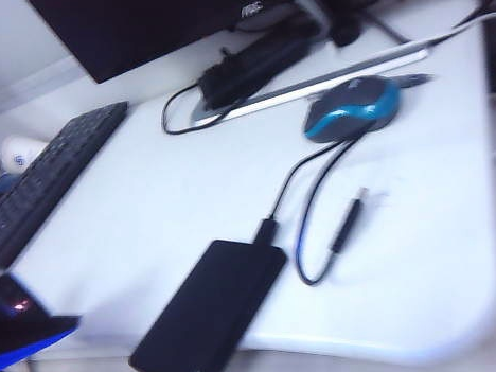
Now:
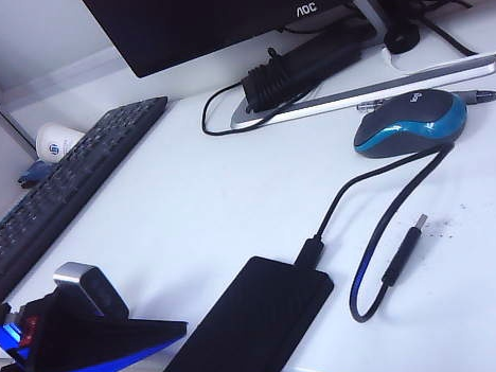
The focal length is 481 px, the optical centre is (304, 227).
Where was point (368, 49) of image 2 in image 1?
[315, 43]
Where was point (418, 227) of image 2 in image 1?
[358, 199]
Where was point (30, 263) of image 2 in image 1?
[2, 269]
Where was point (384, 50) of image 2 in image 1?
[329, 43]
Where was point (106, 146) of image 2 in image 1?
[70, 153]
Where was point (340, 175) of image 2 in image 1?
[289, 160]
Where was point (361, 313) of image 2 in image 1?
[312, 278]
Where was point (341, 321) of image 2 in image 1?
[295, 288]
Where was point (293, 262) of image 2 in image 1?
[250, 241]
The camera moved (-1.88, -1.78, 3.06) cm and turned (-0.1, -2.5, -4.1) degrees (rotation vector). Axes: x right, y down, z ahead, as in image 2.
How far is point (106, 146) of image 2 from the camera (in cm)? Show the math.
Match in image 1: (70, 153)
Lens distortion: small
Without the rotation = (70, 153) rotated by (0.1, 2.5, 4.1) degrees = (101, 138)
Shift in y = 138 - 146 = -8 px, too small to triangulate
Estimated depth ~ 69.1 cm
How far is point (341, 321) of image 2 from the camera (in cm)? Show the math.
Match in image 1: (295, 288)
Lens distortion: small
Without the rotation = (295, 288) rotated by (0.1, 2.5, 4.1) degrees = (312, 287)
Shift in y = 287 - 321 = -34 px
Pixels from centre = 287 - 227 = 60 px
Depth = (focal length * move down - pixels from centre * move ahead) / shift = (481 * (-1.78) - 60 * 3.06) / (-34) = (-856.18 - 183.6) / (-34) = -1039.78 / (-34) = 30.6 cm
